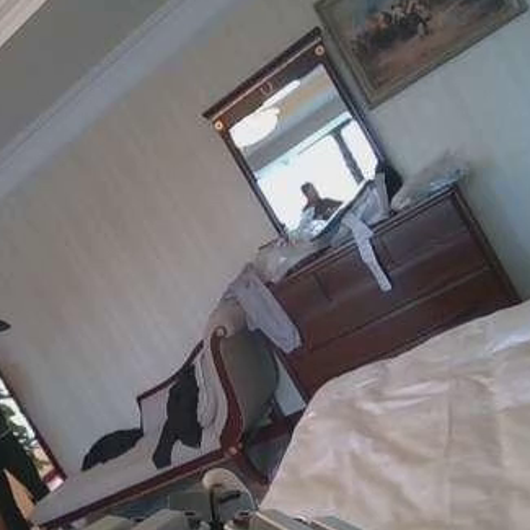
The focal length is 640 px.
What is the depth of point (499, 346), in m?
1.390
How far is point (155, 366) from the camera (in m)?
4.289
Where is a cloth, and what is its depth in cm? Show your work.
Position in the image: (265, 313)
Edge pixels: (237, 277), (290, 352)
Span in pixels = √((290 - 237)² + (352 - 277)²) = 92 px
Actual span ≈ 48.3 cm
Depth = focal length × actual span / span in pixels = 640 × 48.3 / 92 = 336.0 cm
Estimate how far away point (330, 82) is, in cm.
332.7
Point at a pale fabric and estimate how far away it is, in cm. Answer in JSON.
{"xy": [529, 447], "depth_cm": 92.9}
